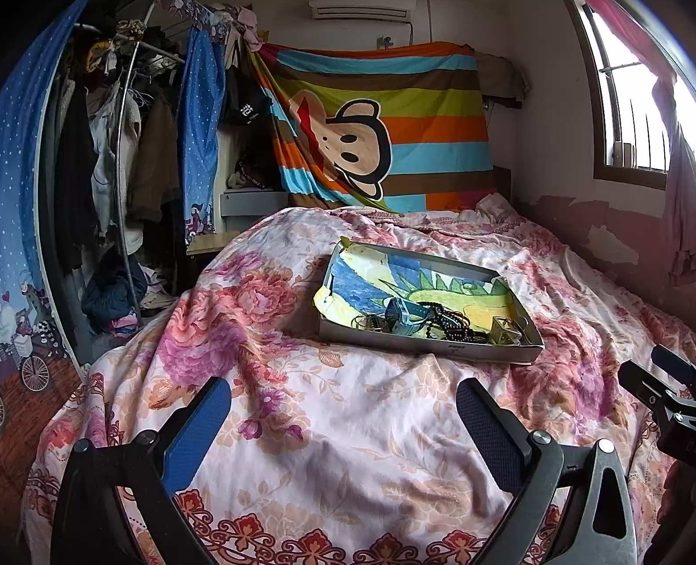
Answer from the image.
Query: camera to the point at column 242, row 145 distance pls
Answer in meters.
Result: 1.39
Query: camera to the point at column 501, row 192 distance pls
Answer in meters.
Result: 1.69
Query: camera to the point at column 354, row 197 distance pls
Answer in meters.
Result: 1.52
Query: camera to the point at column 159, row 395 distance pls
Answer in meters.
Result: 0.20
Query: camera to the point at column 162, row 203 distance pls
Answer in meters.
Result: 0.83
